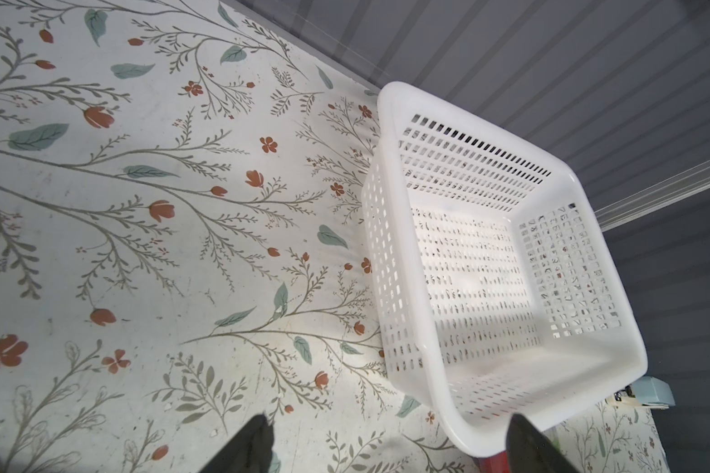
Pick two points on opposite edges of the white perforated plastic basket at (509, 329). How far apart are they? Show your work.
Real span ≈ 26.8 cm
Opposite edges: (408, 85), (544, 428)
Span in the image = √((544 - 408)² + (428 - 85)²) = 369 px
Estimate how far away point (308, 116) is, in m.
0.324
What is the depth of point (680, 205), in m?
0.647
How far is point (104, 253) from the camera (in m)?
0.191
